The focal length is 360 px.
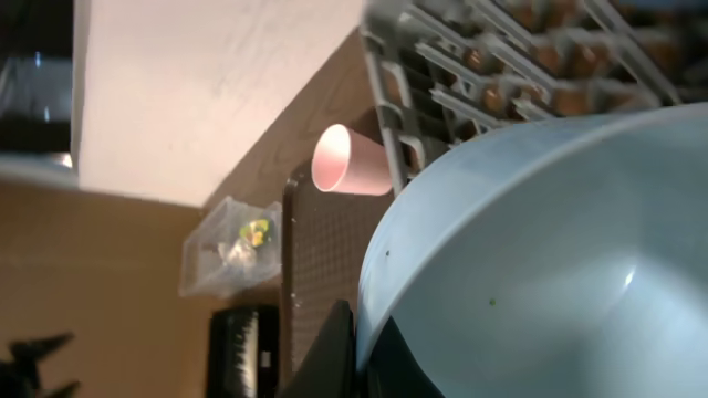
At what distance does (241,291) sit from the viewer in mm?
781

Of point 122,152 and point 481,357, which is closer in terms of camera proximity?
point 481,357

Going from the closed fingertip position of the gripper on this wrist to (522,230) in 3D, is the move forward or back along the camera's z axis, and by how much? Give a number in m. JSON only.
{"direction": "forward", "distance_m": 0.027}

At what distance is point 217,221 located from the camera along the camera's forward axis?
723mm

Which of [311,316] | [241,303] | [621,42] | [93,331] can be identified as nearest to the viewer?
[621,42]

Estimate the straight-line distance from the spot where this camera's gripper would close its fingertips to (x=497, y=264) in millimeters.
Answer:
62

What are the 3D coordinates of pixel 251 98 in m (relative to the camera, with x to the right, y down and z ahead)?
(-0.204, -0.203, 0.739)

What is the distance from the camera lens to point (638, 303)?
0.418ft

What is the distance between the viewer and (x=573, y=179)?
0.11m

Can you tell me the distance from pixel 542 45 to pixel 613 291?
24.8cm

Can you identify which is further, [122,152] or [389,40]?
[122,152]

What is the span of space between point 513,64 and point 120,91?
2.367ft

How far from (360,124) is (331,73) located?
0.16m

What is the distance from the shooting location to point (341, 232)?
512 millimetres

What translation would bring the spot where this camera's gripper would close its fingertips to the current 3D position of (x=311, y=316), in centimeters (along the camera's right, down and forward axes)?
(-5.9, 14.4, 44.1)

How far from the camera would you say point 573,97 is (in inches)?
10.88

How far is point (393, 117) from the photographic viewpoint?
0.32 metres

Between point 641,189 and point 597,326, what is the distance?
0.06 m

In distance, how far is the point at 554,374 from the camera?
136mm

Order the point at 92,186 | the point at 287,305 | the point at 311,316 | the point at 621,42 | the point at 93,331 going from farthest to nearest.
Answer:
the point at 92,186
the point at 93,331
the point at 287,305
the point at 311,316
the point at 621,42

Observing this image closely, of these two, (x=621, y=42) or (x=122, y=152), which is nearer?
(x=621, y=42)

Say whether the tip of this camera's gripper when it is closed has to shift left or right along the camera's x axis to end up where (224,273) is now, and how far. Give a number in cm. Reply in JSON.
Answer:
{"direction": "left", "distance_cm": 22.8}

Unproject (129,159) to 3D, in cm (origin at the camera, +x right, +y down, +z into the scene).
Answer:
(-58.1, -9.9, 93.8)

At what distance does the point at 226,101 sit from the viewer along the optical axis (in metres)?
0.74

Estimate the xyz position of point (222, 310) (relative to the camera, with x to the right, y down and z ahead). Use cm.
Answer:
(-28.4, 25.1, 79.5)

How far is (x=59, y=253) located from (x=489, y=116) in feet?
3.85

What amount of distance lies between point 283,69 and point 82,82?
1.307 feet
